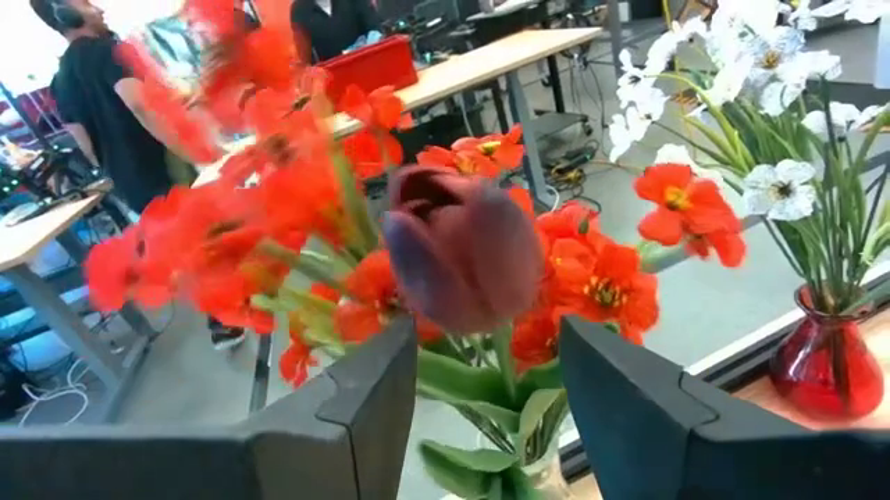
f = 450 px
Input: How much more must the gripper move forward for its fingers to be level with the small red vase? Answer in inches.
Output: Approx. 7.3 inches.
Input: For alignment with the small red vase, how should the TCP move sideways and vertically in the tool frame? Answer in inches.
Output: Right: 10.6 inches, down: 5.6 inches.
